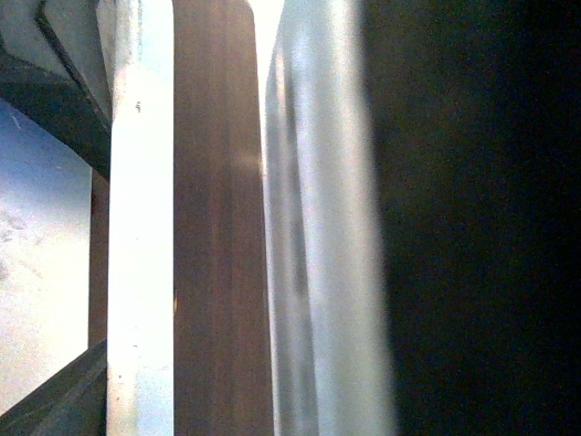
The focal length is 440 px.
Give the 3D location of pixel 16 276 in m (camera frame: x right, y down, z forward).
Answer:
(-0.057, 0.012, 0.089)

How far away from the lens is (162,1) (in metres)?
0.094

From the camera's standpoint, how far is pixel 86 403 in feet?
0.236

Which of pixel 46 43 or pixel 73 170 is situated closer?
pixel 46 43

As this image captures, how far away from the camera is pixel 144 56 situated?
88 mm

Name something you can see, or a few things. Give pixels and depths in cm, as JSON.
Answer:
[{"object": "white bar handle", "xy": [141, 304], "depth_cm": 8.1}]

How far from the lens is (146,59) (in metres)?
0.088

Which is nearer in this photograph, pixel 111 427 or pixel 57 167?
pixel 111 427

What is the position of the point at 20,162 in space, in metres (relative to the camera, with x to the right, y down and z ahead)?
(-0.059, -0.012, 0.094)

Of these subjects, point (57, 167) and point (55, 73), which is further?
point (57, 167)

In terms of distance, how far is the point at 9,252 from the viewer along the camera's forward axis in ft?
0.292

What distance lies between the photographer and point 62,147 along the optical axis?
103 millimetres

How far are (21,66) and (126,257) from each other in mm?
35

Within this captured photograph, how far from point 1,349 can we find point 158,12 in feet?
0.248

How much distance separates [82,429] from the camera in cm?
7.1

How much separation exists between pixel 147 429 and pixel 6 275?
4.3 centimetres

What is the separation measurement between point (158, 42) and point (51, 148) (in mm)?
36

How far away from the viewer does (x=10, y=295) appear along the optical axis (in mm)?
88
